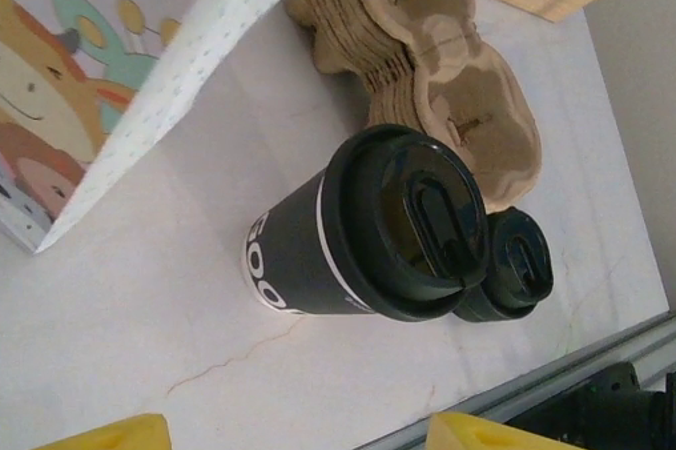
Prompt: Relative to where the cartoon-print paper bag at pixel (32, 56) is in the frame, is the round black lid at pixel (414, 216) up or down? Return JSON.
Response: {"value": "down"}

Prompt: Compared with the cartoon-print paper bag at pixel (32, 56), which side is the round black lid on in the image, left or right? Return JSON.
Response: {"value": "right"}

Prompt: If the gripper moves 0.3m forward, will its fingertips overshoot the round black lid? Return JSON.
Response: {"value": true}

Prompt: i need to know: does the cartoon-print paper bag at pixel (32, 56) go farther from the camera or closer to the camera when it's moved to the round black lid? Return JSON.
Response: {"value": "farther"}

